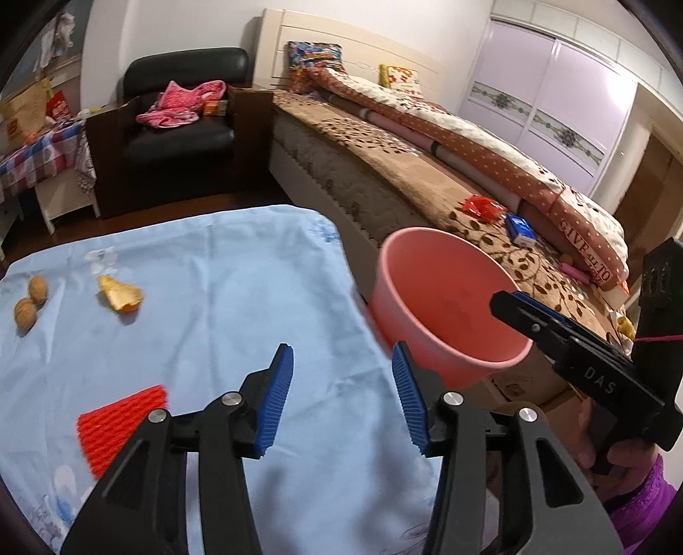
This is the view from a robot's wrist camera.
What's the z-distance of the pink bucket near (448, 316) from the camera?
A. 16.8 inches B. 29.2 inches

A

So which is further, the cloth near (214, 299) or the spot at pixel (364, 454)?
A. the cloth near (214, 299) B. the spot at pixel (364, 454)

A

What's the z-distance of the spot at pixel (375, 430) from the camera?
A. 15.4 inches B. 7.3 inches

B

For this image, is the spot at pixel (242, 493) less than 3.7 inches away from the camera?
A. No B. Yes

B

